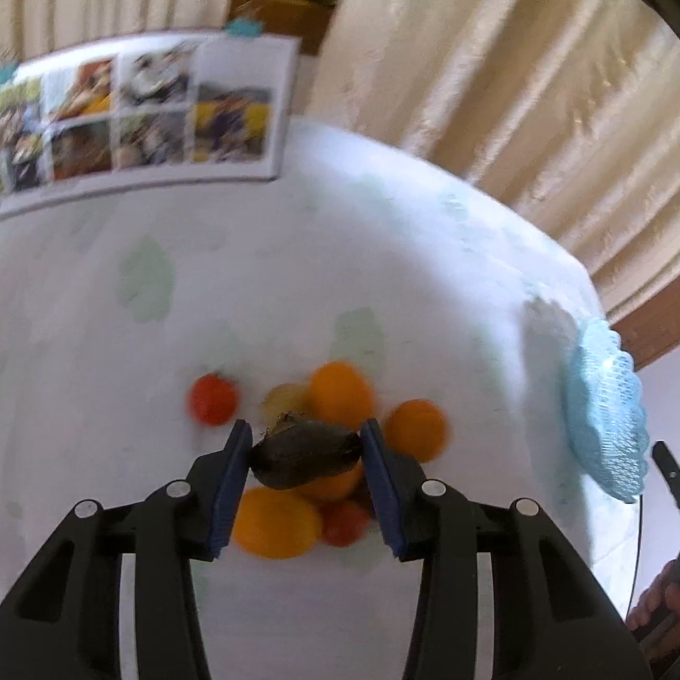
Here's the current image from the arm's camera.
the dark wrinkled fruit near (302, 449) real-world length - 3.5 cm
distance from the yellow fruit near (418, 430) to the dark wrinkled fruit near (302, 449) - 9.9 cm
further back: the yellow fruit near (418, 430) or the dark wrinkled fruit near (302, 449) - the yellow fruit
